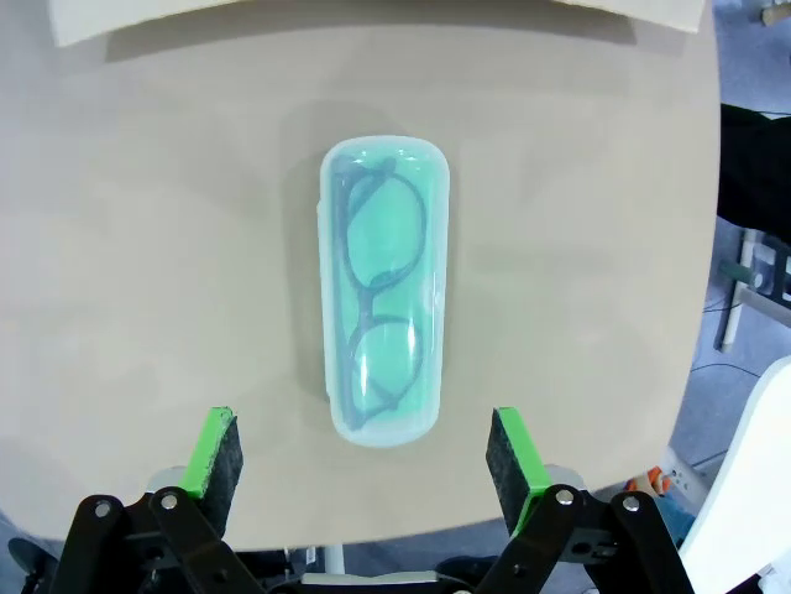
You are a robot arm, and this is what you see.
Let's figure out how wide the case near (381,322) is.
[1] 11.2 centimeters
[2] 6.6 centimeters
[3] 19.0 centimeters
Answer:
[2] 6.6 centimeters
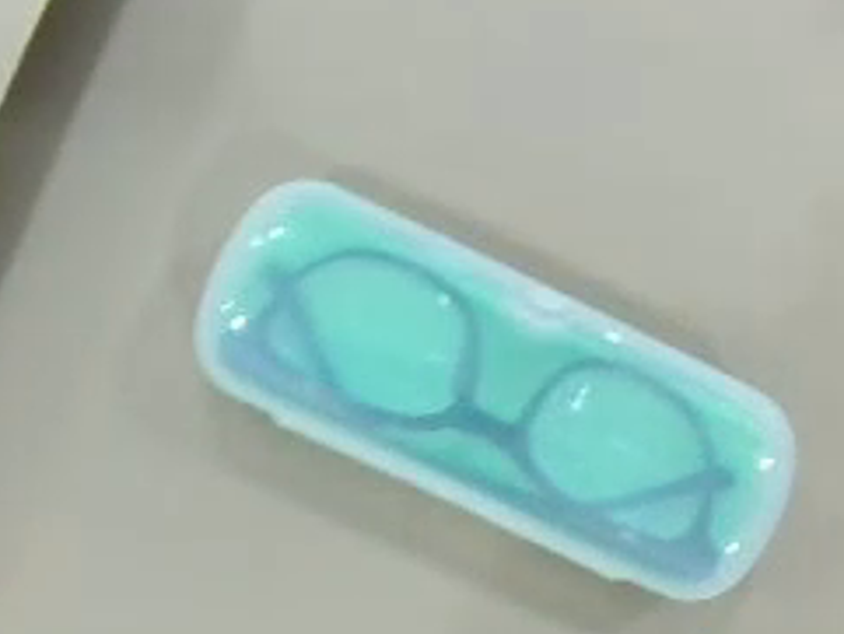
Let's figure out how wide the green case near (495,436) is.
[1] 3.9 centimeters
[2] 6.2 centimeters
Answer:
[2] 6.2 centimeters
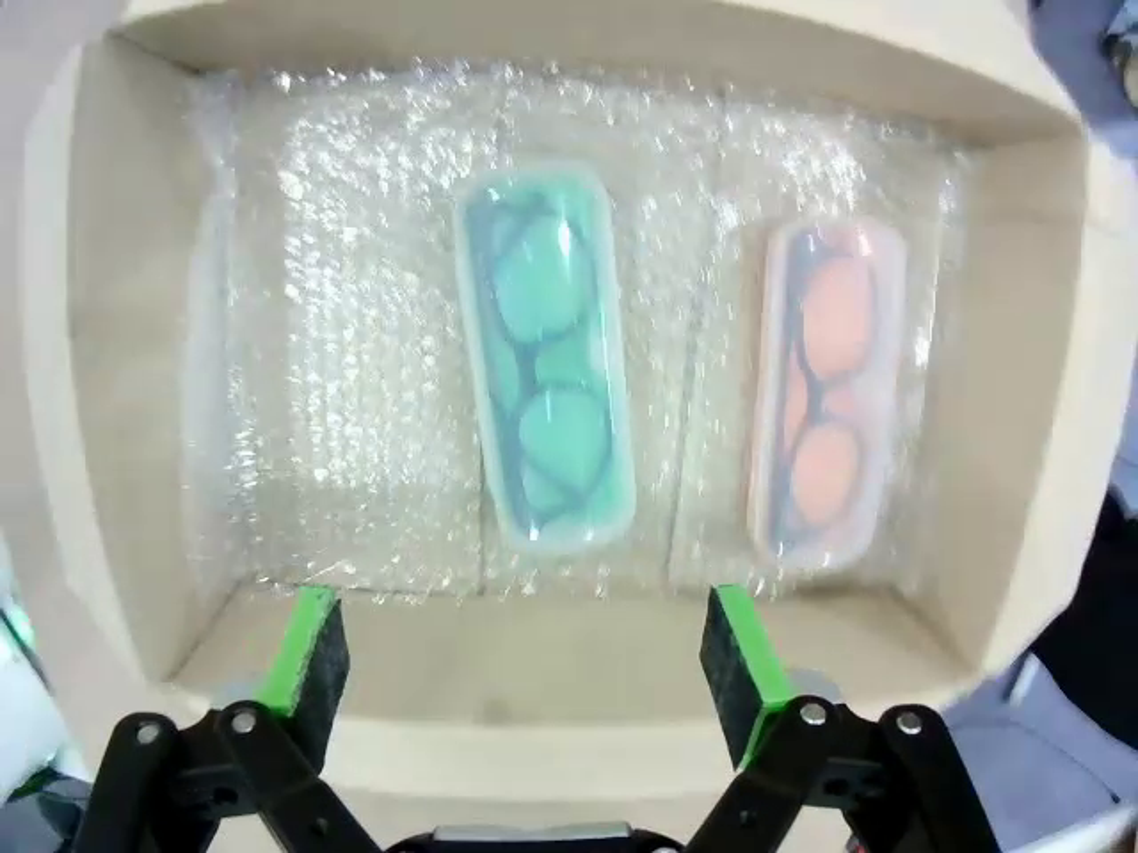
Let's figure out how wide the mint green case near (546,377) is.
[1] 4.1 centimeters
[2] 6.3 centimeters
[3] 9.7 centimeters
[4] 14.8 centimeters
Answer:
[2] 6.3 centimeters
